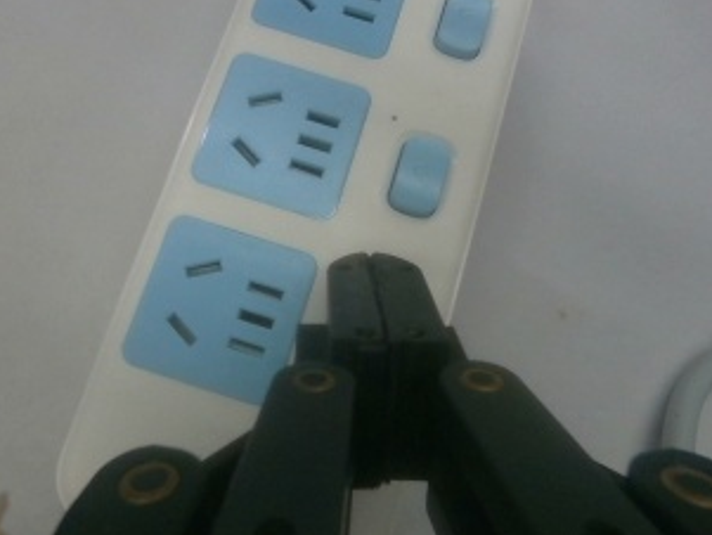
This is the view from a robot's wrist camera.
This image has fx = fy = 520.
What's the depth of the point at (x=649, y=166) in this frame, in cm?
15.6 centimeters from the camera.
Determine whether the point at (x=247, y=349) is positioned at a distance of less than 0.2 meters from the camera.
yes
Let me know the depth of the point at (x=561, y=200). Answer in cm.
It's 15.1 centimeters away.
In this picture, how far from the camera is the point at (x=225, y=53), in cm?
The depth is 11.8 centimeters.
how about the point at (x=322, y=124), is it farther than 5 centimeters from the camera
yes
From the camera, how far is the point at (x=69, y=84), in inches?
Roughly 5.6 inches.
